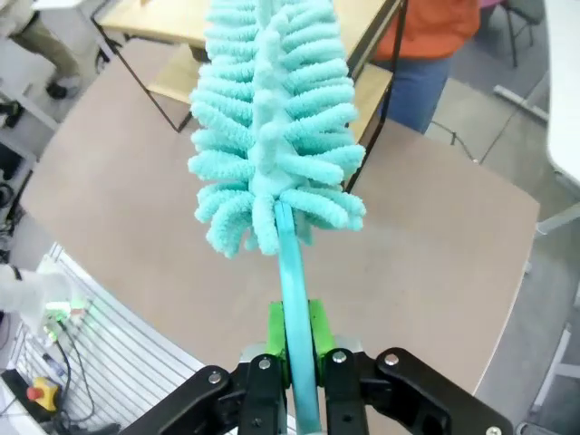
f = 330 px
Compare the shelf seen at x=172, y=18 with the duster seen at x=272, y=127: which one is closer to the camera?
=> The duster.
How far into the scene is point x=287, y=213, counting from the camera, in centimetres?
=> 15.4 cm.
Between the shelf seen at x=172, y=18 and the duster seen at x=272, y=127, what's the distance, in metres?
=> 0.318 m.
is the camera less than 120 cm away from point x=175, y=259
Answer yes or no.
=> Yes.
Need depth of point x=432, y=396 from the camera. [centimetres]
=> 8.9 cm.
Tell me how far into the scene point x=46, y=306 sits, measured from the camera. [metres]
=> 0.671 m.
